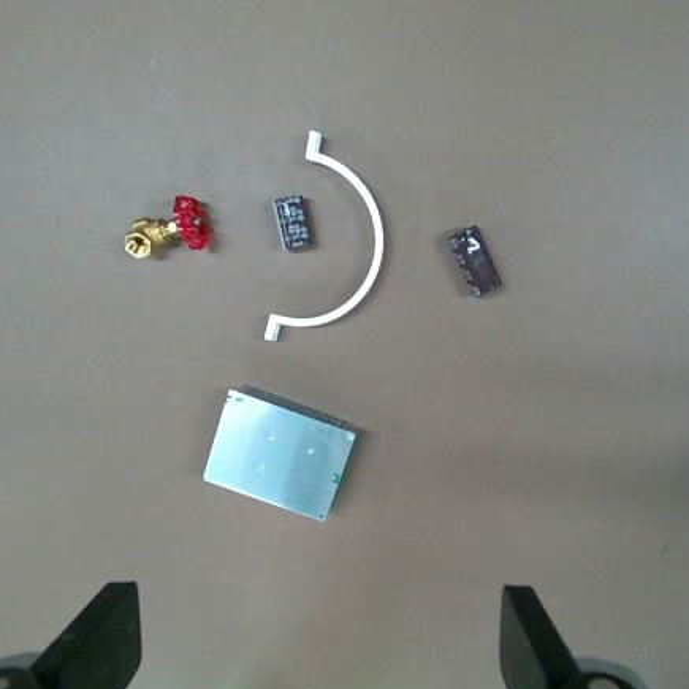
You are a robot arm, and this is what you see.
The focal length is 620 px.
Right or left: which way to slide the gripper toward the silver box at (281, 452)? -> left
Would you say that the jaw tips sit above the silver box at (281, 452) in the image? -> no
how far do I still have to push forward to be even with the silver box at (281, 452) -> 437 millimetres
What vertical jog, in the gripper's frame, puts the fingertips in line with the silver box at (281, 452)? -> down 40 millimetres
